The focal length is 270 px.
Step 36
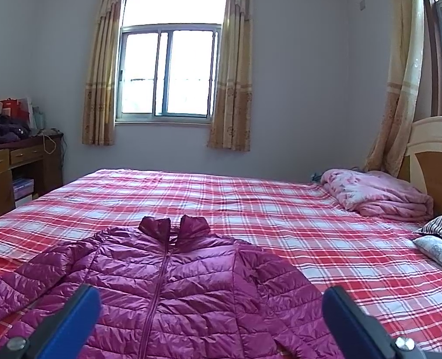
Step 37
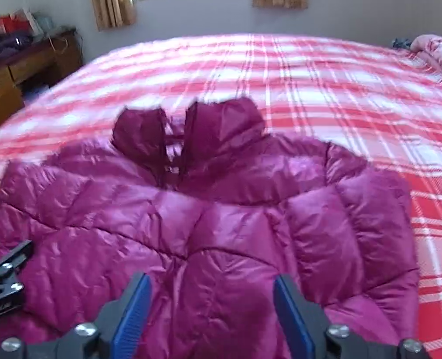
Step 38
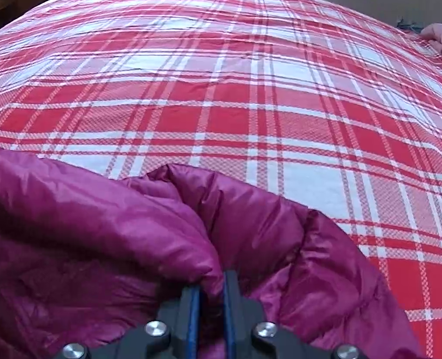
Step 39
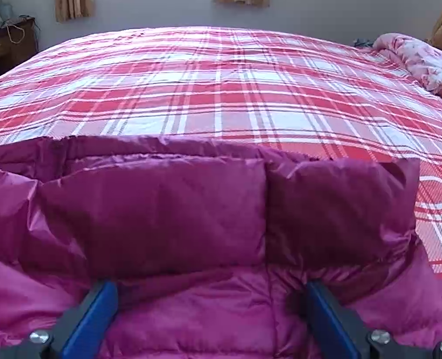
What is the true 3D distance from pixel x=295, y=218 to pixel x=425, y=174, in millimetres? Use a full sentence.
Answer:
The estimated distance from pixel x=425, y=174 to pixel x=295, y=218 is 237 mm.
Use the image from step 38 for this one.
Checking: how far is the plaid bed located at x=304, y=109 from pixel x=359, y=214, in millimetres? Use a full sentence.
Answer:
Between the plaid bed located at x=304, y=109 and pixel x=359, y=214, the distance is 108 mm.
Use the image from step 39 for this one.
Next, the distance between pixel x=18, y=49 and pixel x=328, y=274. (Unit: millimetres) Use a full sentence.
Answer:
In the real scene, pixel x=18, y=49 and pixel x=328, y=274 are separated by 2372 mm, point to point.
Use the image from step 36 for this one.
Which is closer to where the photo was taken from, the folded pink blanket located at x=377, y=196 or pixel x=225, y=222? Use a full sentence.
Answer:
Of pixel x=225, y=222 and the folded pink blanket located at x=377, y=196, the one nearer the lens is pixel x=225, y=222.
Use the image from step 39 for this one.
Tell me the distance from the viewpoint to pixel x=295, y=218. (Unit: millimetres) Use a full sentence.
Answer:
Measured from the camera, pixel x=295, y=218 is 106 mm away.
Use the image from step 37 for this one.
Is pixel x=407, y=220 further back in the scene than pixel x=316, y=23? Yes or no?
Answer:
no
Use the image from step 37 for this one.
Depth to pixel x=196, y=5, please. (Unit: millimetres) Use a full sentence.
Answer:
Looking through the camera, pixel x=196, y=5 is about 1656 mm away.
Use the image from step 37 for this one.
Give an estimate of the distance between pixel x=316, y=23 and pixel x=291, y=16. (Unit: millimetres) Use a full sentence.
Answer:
The 3D distance between pixel x=316, y=23 and pixel x=291, y=16 comes to 177 mm.
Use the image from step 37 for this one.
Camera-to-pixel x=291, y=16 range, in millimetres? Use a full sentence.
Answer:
In camera coordinates, pixel x=291, y=16 has a depth of 1581 mm.
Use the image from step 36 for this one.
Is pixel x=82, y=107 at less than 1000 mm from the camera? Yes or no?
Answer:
no
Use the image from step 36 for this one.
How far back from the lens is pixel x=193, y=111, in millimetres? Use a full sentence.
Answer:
The photo places pixel x=193, y=111 at a depth of 2454 mm.
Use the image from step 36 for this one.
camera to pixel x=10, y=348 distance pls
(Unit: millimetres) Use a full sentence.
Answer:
Pixel x=10, y=348 has a depth from the camera of 53 mm.
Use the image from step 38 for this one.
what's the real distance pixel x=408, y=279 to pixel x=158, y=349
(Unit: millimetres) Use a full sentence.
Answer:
The distance separating pixel x=408, y=279 and pixel x=158, y=349 is roughly 151 mm.
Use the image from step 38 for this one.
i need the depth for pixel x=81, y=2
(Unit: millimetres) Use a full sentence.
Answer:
From where the picture was taken, pixel x=81, y=2 is about 547 mm away.
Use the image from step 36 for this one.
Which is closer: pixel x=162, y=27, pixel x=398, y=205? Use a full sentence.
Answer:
Of pixel x=398, y=205 and pixel x=162, y=27, the one nearer the lens is pixel x=398, y=205.
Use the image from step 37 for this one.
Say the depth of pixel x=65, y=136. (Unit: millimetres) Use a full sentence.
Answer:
Relative to the camera, pixel x=65, y=136 sits at a depth of 430 mm.
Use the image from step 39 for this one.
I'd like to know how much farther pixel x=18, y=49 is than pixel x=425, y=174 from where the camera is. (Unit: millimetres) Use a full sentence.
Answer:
Pixel x=18, y=49 is farther from the camera than pixel x=425, y=174 by 1223 mm.
